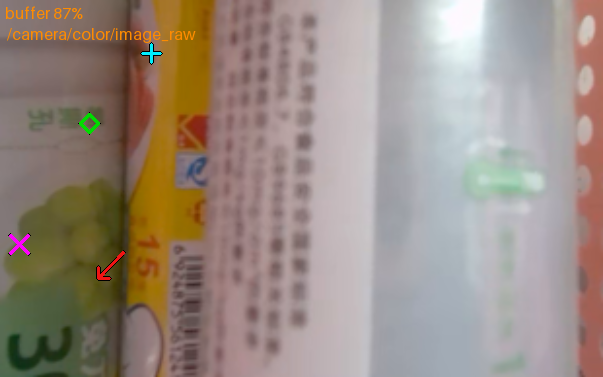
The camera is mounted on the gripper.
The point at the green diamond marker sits 15 centimeters from the camera.
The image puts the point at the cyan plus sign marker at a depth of 15 centimeters.
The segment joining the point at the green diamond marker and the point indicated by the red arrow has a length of 4 centimeters.
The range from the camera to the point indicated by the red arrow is 16 centimeters.
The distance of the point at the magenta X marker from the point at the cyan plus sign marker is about 5 centimeters.
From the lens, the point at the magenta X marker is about 14 centimeters away.
